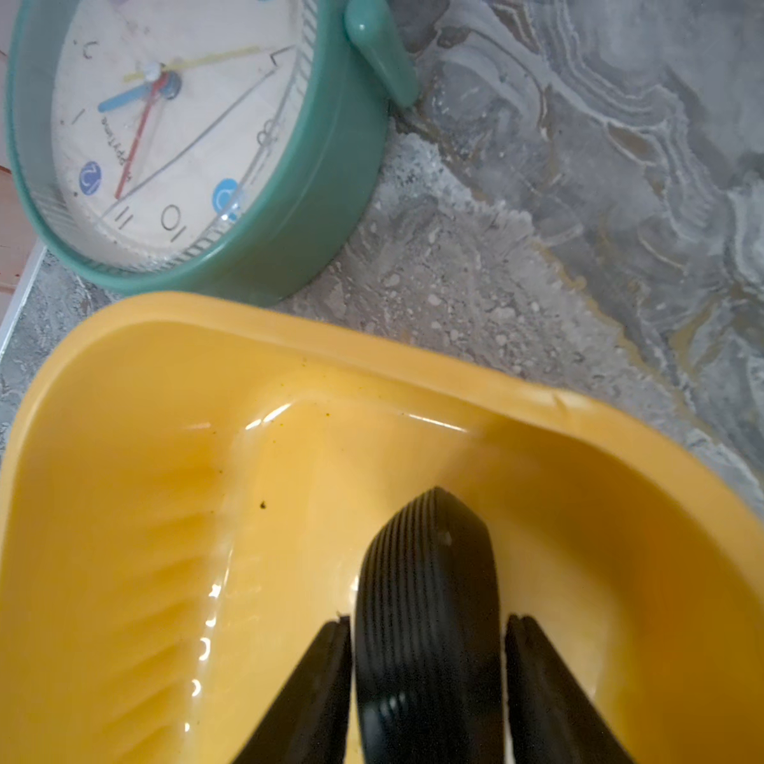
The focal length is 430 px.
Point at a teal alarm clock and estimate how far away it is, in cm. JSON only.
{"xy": [198, 118], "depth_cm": 12.5}
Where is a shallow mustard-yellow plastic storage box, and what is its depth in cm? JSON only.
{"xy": [224, 436], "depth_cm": 14.9}
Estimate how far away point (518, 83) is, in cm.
12.9
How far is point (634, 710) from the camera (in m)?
0.113
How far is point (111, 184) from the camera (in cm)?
13.6
